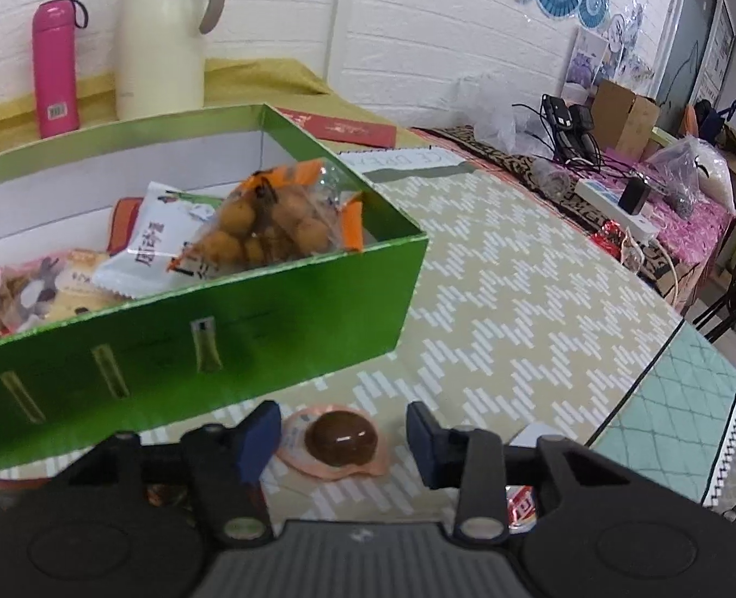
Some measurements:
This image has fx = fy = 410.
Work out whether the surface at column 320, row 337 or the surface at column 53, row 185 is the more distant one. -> The surface at column 53, row 185
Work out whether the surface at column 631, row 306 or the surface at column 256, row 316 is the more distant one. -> The surface at column 631, row 306
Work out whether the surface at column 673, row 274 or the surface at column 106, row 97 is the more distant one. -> The surface at column 673, row 274
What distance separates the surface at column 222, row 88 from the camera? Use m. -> ~0.559 meters
